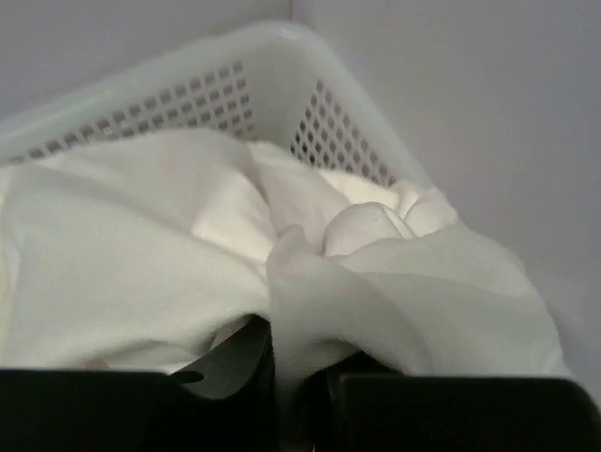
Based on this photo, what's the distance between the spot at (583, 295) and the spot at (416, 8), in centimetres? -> Just about 16.6 cm.
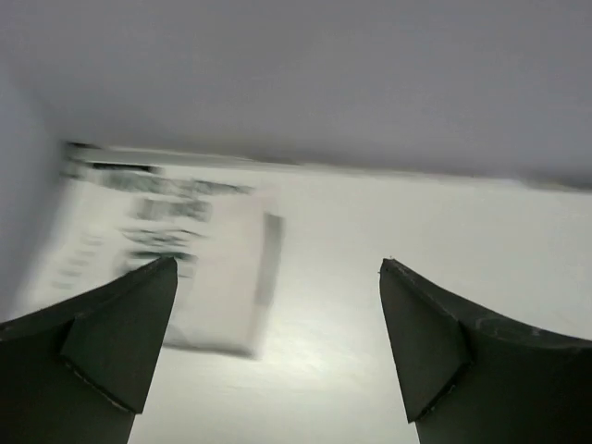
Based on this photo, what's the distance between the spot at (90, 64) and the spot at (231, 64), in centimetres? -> Just about 16.9 cm.
